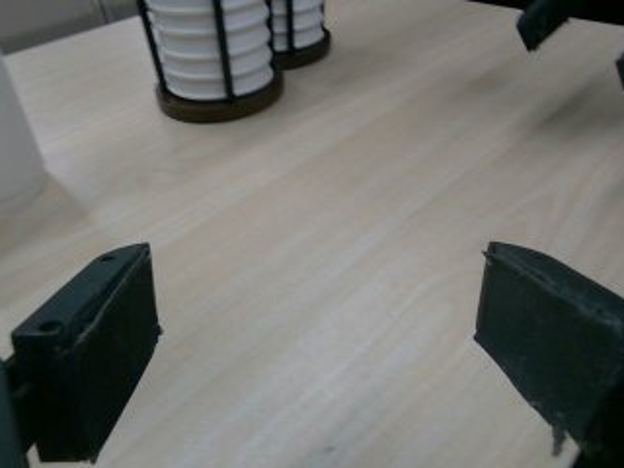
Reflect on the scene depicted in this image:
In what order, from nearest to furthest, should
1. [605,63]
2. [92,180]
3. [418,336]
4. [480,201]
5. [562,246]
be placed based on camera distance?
[418,336] → [562,246] → [480,201] → [92,180] → [605,63]

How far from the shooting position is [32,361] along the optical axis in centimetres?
6.0

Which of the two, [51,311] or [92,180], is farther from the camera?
[92,180]

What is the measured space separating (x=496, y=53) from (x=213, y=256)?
12.99 inches

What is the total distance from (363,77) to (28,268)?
0.293 metres

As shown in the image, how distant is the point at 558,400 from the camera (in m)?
0.075

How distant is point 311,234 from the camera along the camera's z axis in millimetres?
227

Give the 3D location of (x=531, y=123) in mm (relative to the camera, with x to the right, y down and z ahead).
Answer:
(153, -77, 305)

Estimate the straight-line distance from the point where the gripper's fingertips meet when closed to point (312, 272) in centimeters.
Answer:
9.5

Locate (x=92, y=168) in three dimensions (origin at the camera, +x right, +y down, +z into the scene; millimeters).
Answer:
(-150, -45, 280)

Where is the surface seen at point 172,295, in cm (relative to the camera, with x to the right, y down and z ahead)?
(-6.7, 2.9, 19.8)

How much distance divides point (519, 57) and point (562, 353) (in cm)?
38.5

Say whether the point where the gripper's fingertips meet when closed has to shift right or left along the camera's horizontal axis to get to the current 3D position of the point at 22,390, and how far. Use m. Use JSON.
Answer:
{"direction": "left", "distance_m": 0.045}

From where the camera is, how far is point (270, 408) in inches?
6.24

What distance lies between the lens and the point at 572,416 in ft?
0.237

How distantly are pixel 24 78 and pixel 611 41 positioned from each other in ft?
1.828

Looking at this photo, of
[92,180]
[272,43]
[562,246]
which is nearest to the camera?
[562,246]

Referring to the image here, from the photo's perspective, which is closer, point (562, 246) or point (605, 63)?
point (562, 246)

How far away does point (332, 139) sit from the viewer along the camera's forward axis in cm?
29.8

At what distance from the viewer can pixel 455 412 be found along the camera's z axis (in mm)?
158

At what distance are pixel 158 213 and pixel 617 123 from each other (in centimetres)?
31.0

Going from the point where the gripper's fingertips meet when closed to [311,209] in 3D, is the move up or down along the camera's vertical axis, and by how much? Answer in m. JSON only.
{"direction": "up", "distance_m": 0.021}

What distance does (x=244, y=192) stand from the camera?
256 millimetres

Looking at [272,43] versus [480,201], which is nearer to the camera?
[480,201]

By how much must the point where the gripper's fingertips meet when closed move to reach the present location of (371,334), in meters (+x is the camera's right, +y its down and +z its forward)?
(0.023, 0.035, 0.068)

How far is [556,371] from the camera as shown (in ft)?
0.248

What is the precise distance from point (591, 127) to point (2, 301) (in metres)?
0.371
